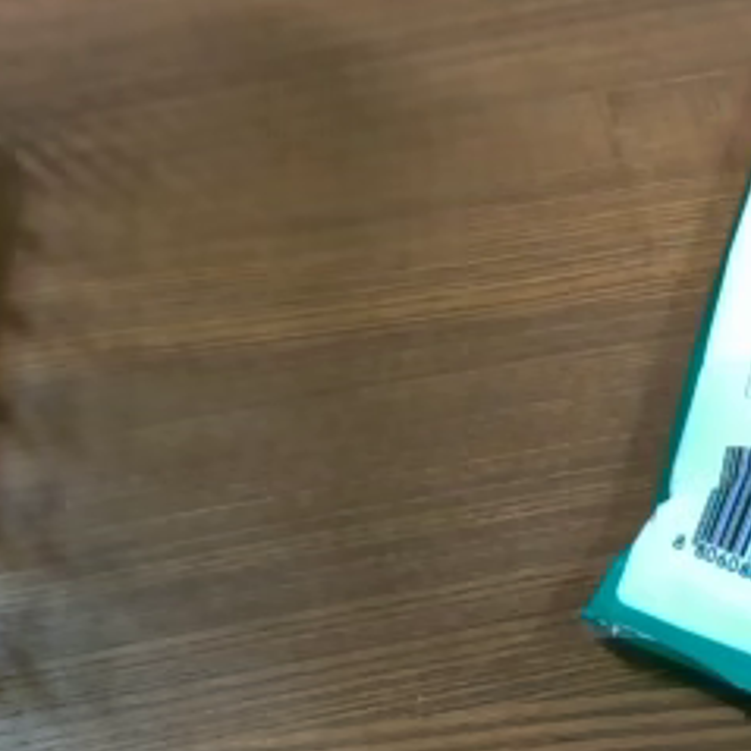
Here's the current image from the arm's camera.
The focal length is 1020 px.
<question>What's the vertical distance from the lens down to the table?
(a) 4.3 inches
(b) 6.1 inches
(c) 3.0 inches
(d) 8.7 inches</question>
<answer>d</answer>
